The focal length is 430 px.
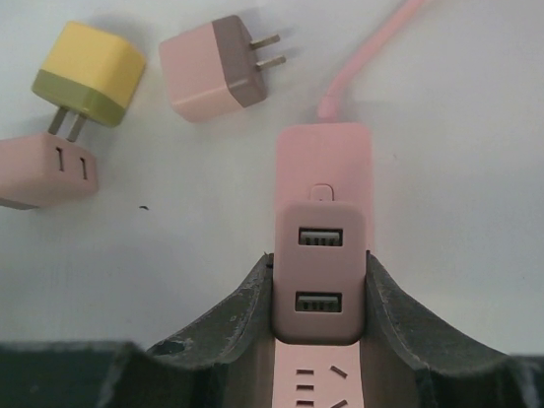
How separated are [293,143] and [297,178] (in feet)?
0.055

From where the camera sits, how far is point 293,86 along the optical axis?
0.232 meters

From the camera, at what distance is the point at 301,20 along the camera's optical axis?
237 millimetres

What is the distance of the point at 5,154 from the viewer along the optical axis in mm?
219

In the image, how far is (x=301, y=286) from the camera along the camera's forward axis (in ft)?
0.370

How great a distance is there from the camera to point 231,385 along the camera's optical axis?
0.057m

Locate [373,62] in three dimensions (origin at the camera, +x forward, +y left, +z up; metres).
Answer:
(0.222, -0.054, 0.075)

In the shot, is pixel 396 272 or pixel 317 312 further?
pixel 396 272

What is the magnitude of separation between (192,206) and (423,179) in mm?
121

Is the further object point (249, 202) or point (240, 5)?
point (240, 5)

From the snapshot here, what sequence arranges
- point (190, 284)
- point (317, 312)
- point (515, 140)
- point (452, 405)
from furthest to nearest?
point (190, 284) > point (515, 140) > point (317, 312) > point (452, 405)

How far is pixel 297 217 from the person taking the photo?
0.116 m

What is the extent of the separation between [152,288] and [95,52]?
12.7cm

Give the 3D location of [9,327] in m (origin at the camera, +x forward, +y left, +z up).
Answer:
(0.250, 0.143, -0.068)

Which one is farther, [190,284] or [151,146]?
[151,146]

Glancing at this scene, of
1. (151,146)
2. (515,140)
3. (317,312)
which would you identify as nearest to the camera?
(317,312)

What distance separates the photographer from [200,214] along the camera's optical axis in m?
0.232

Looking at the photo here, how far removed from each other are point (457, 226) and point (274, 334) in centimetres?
13.2

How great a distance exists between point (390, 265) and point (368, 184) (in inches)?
1.82

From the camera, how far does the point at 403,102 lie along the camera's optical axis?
0.214 m

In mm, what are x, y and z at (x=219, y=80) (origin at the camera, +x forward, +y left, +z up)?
(214, 25, 60)

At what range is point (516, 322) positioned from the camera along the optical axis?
0.182m

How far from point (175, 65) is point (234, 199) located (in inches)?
2.90
